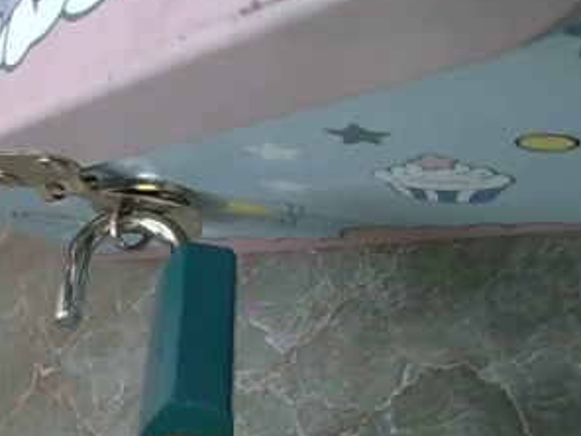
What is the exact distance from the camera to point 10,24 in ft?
0.336

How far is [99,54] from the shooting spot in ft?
0.263

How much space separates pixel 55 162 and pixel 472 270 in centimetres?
6.9

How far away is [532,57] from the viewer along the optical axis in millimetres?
68

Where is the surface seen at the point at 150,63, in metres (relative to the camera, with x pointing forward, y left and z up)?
(0.073, 0.013, 0.015)

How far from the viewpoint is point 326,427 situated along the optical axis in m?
0.142

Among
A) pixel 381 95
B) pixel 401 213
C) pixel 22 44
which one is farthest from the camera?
pixel 401 213

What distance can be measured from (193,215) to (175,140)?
1.25 inches

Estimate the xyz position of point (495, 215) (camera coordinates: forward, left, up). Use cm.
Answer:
(11.6, -2.9, 0.0)

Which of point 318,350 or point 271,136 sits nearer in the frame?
point 271,136

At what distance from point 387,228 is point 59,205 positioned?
0.188ft

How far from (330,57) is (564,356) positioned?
0.228 feet

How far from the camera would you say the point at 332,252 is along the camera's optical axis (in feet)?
0.502

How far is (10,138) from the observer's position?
98mm

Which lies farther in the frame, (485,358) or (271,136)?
(485,358)

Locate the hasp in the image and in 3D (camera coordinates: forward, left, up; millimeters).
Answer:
[69,183], at (113, 33, 5)

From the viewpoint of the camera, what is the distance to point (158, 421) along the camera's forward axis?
0.280 ft

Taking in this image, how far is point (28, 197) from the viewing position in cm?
13.2
